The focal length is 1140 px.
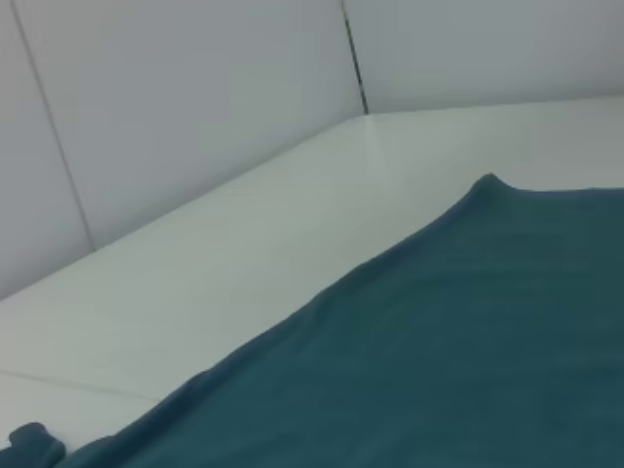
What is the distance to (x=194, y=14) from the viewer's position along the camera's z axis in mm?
1128

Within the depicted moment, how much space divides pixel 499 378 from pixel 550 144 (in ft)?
1.446

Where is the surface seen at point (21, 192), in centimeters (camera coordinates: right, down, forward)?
(-25.5, -3.6, 101.0)

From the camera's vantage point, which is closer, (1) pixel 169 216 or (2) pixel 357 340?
(2) pixel 357 340

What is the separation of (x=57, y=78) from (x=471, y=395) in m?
0.581

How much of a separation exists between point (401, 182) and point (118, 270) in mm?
258

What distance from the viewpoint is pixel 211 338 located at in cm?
76.9

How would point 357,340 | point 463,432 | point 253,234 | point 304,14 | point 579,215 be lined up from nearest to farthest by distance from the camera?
point 463,432
point 357,340
point 579,215
point 253,234
point 304,14

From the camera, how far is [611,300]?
662mm

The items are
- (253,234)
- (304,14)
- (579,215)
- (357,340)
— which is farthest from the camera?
(304,14)

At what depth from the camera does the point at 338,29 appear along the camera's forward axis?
49.64 inches

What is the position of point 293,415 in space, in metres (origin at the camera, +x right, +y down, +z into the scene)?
(-0.010, 0.099, 0.621)

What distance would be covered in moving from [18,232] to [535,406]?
0.585 meters

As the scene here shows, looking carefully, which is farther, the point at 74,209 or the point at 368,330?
the point at 74,209

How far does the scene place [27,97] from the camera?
3.310 feet

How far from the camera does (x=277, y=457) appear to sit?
0.578m

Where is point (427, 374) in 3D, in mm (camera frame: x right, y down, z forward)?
(64, 77, 629)

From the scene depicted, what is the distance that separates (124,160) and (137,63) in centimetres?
9.2

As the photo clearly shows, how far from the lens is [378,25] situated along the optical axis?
1.230m

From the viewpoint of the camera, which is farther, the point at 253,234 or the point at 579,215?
the point at 253,234

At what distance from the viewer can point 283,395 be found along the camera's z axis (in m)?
0.649

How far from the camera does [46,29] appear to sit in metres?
1.019

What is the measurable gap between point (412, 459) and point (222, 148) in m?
0.670
